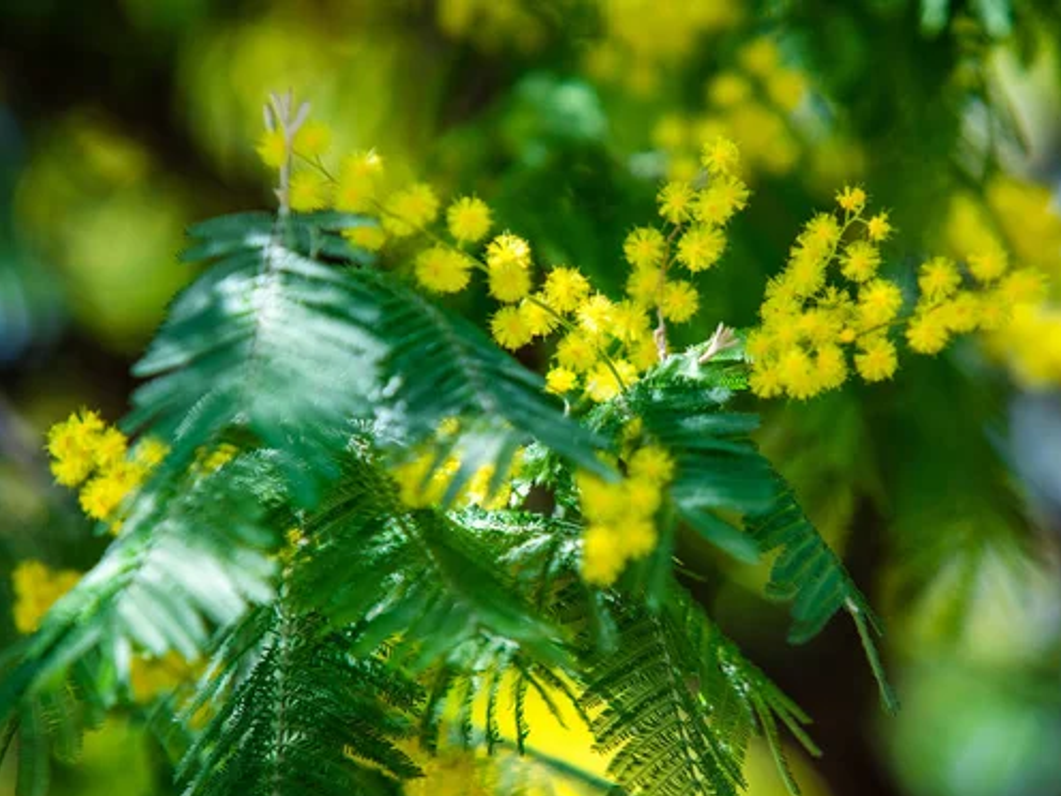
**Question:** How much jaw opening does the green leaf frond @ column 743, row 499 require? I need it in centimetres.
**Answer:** I'd put it at 3.1 cm.

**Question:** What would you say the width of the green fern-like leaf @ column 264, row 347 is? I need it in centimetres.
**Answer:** Looks like 5.0 cm.

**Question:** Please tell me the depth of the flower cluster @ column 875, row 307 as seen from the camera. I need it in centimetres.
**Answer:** The depth is 39.9 cm.

